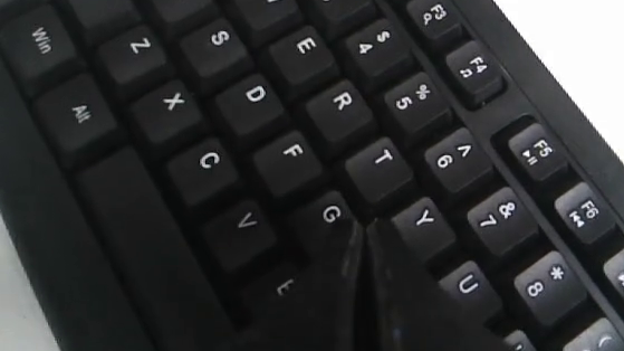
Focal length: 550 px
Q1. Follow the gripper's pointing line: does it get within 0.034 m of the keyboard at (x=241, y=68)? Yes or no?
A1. No

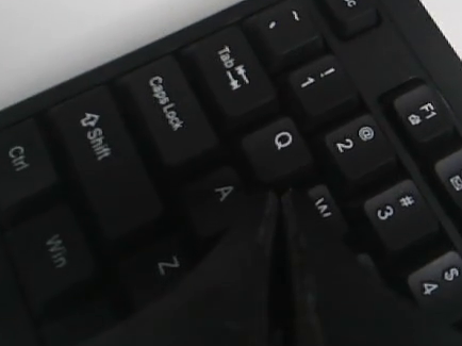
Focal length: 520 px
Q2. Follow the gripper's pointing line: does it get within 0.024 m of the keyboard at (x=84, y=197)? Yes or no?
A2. No

